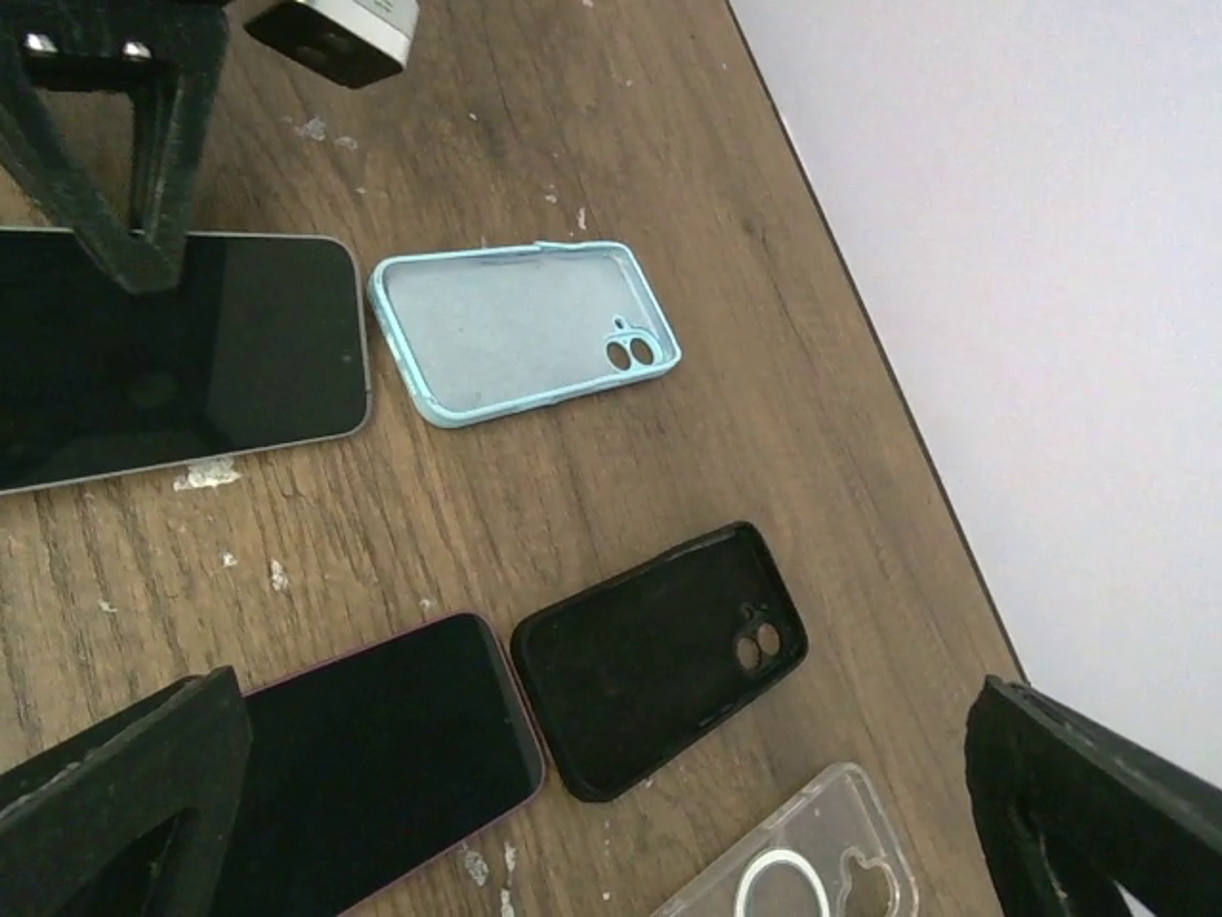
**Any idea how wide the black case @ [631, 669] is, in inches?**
3.0 inches

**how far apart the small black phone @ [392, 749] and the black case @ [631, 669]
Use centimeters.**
10.6 centimeters

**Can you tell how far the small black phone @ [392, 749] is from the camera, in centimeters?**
24.2 centimeters

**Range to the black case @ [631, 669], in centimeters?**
31.0 centimeters

